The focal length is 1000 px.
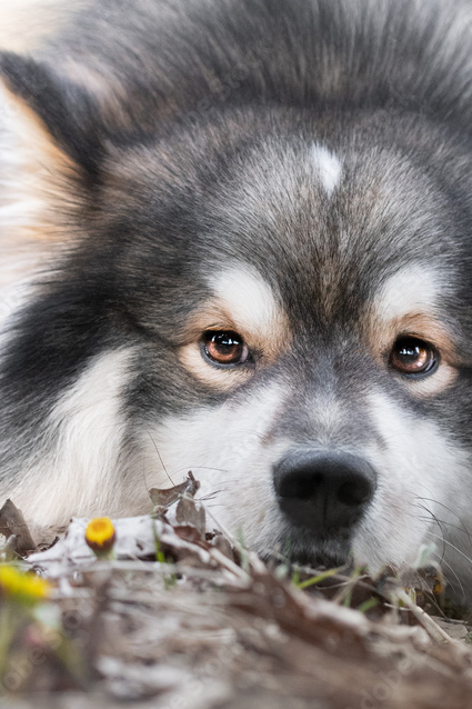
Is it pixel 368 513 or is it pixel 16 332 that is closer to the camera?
pixel 368 513

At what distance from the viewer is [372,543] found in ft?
8.38

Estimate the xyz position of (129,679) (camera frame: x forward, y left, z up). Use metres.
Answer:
(1.59, 0.17, -0.51)

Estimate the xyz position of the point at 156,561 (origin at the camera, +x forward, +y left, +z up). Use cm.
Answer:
(228, 18, -47)

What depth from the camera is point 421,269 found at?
2.73m

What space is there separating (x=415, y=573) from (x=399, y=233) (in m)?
0.92

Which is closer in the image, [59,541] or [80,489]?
[59,541]

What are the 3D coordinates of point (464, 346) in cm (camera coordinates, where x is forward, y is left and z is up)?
(281, -65, 2)

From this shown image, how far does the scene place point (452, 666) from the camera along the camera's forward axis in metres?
1.73

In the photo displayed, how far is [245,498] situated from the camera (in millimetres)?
2550

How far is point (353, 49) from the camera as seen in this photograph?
3184 mm

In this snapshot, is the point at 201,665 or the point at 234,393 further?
the point at 234,393

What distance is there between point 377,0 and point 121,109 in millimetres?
935

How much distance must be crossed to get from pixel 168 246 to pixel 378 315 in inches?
24.3

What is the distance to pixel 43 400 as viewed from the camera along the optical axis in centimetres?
298

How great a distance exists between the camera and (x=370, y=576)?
7.83ft

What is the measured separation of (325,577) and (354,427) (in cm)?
43

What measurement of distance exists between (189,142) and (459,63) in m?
0.98

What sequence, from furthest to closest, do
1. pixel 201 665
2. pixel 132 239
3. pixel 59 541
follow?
1. pixel 132 239
2. pixel 59 541
3. pixel 201 665

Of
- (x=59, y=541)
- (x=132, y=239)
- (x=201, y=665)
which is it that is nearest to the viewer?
(x=201, y=665)

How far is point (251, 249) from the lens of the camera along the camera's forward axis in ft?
8.97

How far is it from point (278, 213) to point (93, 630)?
1.41 m

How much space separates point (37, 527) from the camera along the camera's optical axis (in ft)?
9.70
